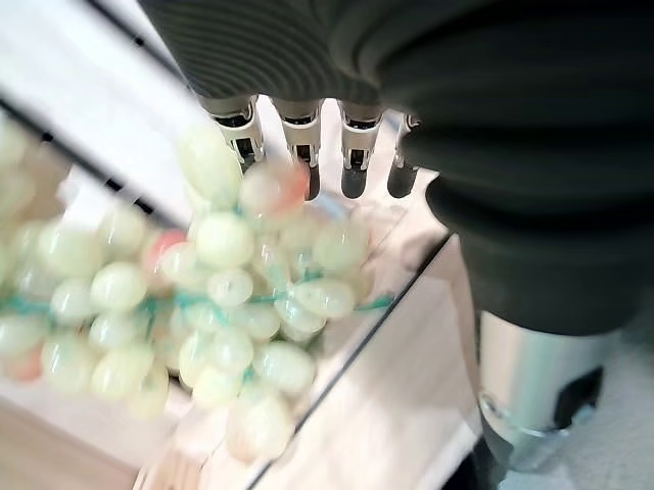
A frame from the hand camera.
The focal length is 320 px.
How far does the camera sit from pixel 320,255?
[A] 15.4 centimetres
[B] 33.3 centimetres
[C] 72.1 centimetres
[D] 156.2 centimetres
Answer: [A] 15.4 centimetres
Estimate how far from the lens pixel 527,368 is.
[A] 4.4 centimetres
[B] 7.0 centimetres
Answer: [B] 7.0 centimetres
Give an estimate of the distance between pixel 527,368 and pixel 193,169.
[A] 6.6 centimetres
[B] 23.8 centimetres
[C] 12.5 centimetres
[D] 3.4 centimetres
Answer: [C] 12.5 centimetres
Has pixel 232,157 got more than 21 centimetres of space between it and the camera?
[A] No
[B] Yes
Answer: [A] No
